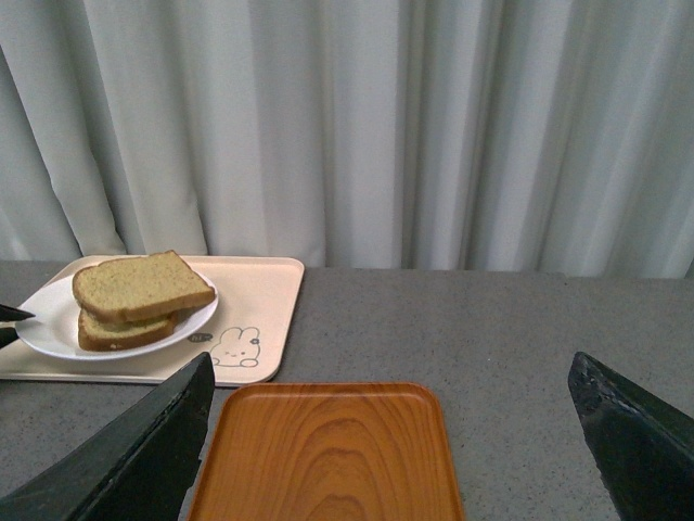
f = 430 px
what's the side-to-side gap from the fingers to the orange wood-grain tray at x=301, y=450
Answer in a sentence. The side offset from the fingertips to the orange wood-grain tray at x=301, y=450 works out to 5.0 centimeters to the left.
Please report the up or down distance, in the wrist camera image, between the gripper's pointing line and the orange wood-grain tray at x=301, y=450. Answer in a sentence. For the arm to point straight at the orange wood-grain tray at x=301, y=450, its up/down shift in the gripper's own frame is 27.7 centimeters down.
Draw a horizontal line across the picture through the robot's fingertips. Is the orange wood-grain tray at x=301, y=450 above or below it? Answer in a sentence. In the picture, the orange wood-grain tray at x=301, y=450 is below the robot's fingertips.
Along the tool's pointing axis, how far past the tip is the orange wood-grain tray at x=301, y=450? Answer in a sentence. The remaining forward travel before the fingers are even with the orange wood-grain tray at x=301, y=450 is 18.2 centimeters.
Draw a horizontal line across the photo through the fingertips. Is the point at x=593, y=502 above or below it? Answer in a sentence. In the photo, the point at x=593, y=502 is below the fingertips.
